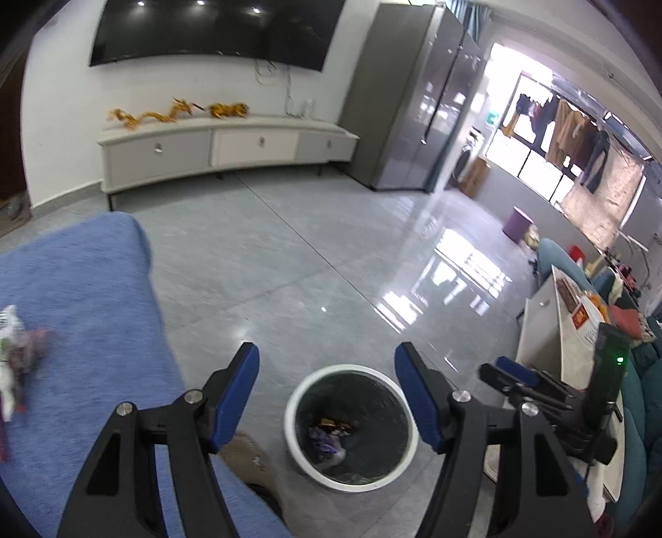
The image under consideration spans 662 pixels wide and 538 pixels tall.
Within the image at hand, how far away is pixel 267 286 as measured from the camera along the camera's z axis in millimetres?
931

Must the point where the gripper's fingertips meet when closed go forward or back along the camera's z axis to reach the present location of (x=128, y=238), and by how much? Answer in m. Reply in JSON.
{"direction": "forward", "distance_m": 0.146}

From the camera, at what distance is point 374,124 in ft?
5.61

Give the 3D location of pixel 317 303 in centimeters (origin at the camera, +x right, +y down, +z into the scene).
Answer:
(-3.6, 9.2, 93.7)

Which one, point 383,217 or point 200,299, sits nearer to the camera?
point 200,299

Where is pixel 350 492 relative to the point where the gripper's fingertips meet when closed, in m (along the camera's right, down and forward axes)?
(0.036, 0.298, 0.161)

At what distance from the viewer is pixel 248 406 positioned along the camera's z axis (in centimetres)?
59.3

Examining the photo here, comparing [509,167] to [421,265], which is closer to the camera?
[421,265]

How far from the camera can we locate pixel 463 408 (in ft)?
0.21

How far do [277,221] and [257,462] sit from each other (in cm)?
109.1

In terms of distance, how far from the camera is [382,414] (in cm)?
48.7

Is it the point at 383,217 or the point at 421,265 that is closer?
the point at 421,265

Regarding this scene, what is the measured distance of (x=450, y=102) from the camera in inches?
66.85

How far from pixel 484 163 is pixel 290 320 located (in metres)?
3.64

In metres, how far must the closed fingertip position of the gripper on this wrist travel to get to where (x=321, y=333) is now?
0.73

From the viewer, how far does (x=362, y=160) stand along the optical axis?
191.5 centimetres

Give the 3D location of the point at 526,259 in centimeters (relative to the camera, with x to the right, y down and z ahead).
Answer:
(230.5, -22.5, 226.8)

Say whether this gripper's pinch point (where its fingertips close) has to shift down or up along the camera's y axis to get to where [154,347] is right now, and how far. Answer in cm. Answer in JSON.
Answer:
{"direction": "down", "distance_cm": 3.1}

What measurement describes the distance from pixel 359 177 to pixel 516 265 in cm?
172.9

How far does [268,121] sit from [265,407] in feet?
5.09

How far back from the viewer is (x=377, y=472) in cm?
35.8

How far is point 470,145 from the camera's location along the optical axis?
2647 millimetres

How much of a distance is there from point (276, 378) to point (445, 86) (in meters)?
2.39

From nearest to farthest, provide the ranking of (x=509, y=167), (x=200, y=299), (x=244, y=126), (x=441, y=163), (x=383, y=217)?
(x=200, y=299) < (x=244, y=126) < (x=383, y=217) < (x=441, y=163) < (x=509, y=167)

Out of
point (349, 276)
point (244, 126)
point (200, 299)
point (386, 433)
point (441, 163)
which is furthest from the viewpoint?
point (441, 163)

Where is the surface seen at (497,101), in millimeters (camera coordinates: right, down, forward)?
(2519, -2638, 2416)

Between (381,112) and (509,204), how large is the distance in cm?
259.7
